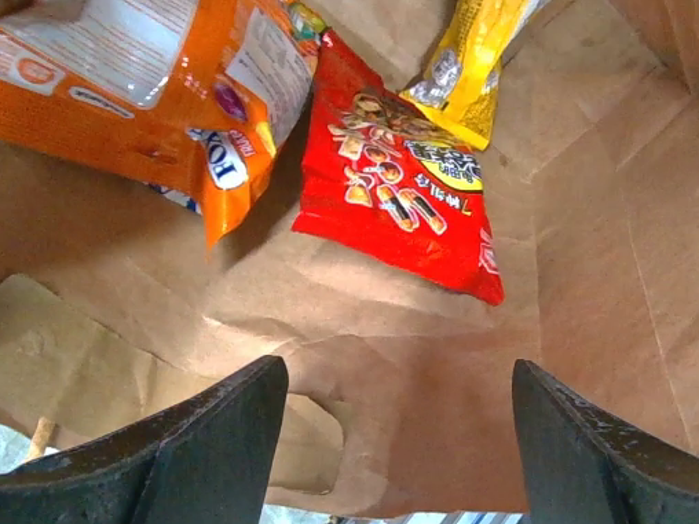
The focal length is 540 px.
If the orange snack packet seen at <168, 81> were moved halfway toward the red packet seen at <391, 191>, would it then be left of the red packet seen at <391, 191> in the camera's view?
Yes
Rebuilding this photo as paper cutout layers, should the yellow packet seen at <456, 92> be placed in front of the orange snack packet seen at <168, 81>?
No
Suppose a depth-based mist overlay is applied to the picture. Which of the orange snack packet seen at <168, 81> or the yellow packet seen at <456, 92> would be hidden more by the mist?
The yellow packet
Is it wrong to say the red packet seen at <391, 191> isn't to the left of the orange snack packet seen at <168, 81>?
No
